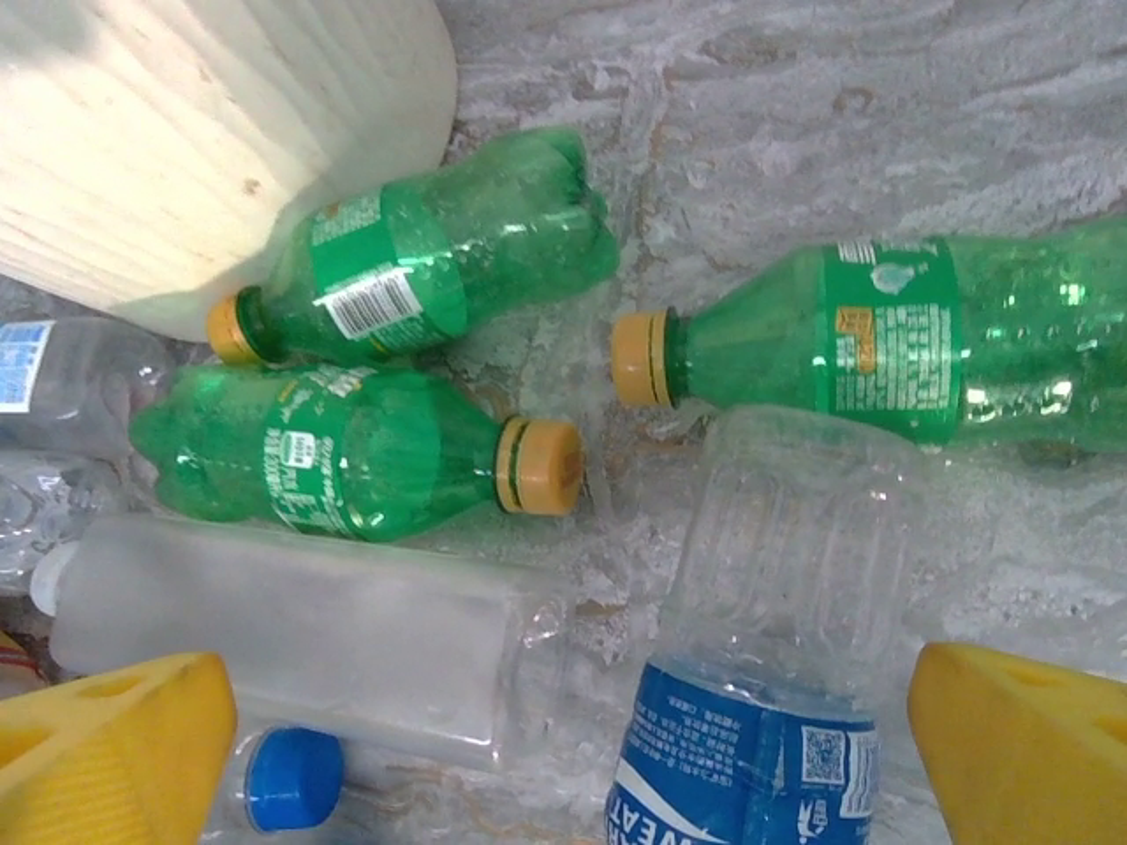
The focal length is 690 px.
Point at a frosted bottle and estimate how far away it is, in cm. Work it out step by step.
Location: (300, 650)
Endpoints: (280, 723), (311, 537)
Span in the image = sqrt((311 - 280)**2 + (723 - 537)**2) = 189 px
Physical span ~ 5.6 cm
Distance = focal length * physical span / span in the image = 690 * 5.6 / 189 = 20.4 cm
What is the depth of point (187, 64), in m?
0.196
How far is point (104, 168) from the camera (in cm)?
20.4
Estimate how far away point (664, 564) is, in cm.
23.1
